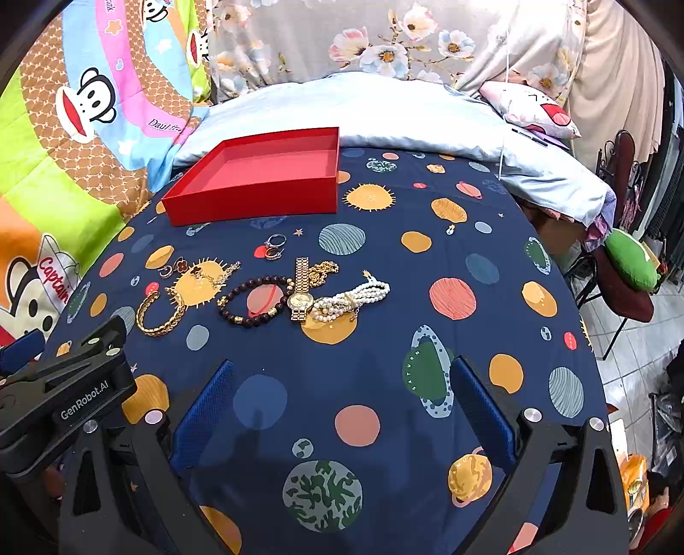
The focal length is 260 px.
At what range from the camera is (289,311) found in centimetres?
22.5

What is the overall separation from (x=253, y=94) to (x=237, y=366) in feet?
3.643

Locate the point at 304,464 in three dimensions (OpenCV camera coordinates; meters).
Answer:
(-0.026, 0.115, 0.143)

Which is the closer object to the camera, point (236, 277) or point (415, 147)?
point (236, 277)

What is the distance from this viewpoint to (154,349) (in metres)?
0.197

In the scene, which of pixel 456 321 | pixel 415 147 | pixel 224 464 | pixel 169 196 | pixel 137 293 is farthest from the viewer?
pixel 415 147

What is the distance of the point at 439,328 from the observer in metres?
0.210

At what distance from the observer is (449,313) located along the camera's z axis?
8.59 inches

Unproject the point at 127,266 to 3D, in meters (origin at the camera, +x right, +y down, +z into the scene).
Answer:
(-0.296, -0.029, 0.273)

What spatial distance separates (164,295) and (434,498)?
305 mm

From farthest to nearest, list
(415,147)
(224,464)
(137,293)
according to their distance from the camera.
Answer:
(415,147) → (137,293) → (224,464)

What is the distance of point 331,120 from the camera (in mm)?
517

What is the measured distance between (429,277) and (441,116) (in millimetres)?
652

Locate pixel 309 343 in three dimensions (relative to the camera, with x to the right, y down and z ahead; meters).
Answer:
(-0.027, 0.044, 0.204)

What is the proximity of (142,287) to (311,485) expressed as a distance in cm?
27.5

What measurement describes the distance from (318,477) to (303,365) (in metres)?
0.085

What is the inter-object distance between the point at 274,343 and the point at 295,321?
0.083ft

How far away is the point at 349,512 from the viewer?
12.1 cm

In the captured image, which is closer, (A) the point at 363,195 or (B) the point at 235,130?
(A) the point at 363,195

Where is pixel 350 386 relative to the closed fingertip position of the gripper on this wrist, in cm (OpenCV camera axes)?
(0.4, 3.4, 5.1)

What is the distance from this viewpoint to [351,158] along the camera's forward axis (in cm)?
44.1

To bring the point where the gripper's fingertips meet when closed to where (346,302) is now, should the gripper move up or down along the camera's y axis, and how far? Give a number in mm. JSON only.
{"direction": "up", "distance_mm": 24}

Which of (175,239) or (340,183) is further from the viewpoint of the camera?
(340,183)

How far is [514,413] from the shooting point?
0.067 m

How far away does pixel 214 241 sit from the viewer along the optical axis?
29.3 centimetres

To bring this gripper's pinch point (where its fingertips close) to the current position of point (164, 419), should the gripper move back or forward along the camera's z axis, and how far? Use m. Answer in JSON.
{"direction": "back", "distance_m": 0.067}

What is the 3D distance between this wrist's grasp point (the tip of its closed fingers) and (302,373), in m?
0.072
